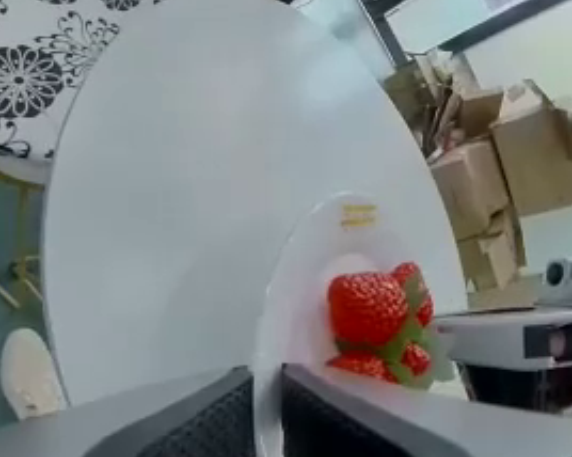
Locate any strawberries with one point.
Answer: column 372, row 310
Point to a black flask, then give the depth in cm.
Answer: no black flask in this image
